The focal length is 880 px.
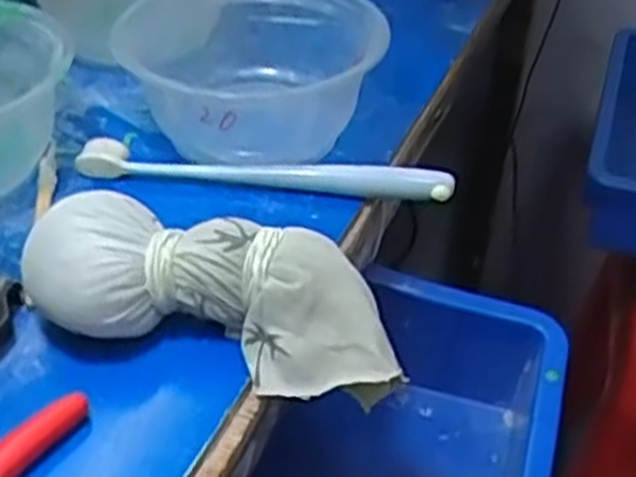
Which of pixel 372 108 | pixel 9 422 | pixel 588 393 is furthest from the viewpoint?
pixel 588 393

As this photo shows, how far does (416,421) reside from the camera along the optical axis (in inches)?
19.72

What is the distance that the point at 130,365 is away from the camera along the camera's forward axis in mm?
342

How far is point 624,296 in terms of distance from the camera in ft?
2.76

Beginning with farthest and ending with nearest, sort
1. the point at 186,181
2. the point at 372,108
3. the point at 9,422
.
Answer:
the point at 372,108 > the point at 186,181 > the point at 9,422

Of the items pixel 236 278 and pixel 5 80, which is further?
pixel 5 80

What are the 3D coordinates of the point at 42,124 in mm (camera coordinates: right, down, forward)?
(-134, -55, 426)

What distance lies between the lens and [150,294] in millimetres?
335

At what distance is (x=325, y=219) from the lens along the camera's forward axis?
430mm

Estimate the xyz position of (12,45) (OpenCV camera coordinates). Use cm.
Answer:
(-15.8, -10.0, 45.2)

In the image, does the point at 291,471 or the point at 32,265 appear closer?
the point at 32,265

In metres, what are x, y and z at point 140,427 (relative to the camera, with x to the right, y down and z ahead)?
(-0.064, 0.069, 0.319)

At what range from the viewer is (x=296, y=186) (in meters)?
0.44

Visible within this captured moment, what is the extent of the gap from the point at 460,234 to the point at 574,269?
0.859 feet

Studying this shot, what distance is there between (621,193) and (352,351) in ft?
1.26

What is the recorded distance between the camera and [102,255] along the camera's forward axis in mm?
328

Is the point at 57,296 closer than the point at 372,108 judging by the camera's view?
Yes

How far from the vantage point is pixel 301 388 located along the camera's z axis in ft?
1.10

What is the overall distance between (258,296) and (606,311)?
23.87 inches

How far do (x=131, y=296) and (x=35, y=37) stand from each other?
7.22 inches

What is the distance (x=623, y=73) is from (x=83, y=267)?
0.60m

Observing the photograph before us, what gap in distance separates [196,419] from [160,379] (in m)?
0.03

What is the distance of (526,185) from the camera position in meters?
1.13
